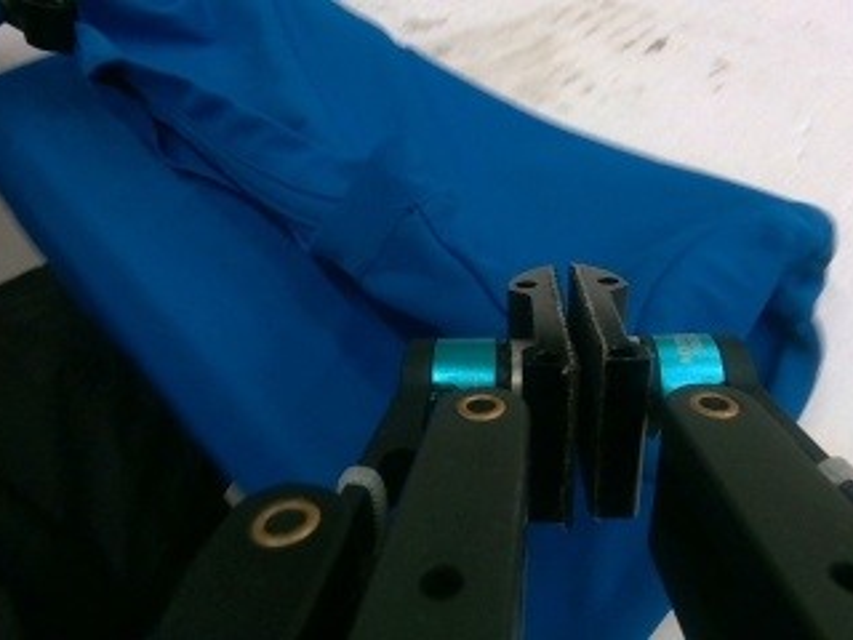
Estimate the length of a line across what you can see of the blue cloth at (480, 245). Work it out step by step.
True size ≈ 26.2 cm
Edge pixels: (41, 245), (830, 245)
Size in the image = 830 - 41 = 789 px
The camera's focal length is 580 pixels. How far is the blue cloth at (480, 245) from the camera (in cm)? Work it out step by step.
Depth = focal length * true size / size in the image = 580 * 26.2 / 789 = 19.3 cm
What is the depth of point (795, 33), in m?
0.28
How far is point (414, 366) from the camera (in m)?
0.09
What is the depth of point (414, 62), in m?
0.25
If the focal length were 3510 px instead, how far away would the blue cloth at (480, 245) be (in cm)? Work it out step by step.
Depth = focal length * true size / size in the image = 3510 * 26.2 / 789 = 116.6 cm
